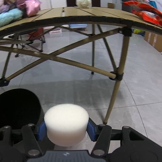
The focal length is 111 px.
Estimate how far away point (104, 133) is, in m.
0.081
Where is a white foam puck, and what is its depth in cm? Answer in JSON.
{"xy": [66, 123], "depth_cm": 11.0}
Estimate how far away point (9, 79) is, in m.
0.340
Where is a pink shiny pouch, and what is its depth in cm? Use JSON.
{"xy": [31, 6], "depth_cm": 20.7}
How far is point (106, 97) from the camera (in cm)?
65.9
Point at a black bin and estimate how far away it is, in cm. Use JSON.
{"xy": [11, 108], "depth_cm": 40.9}
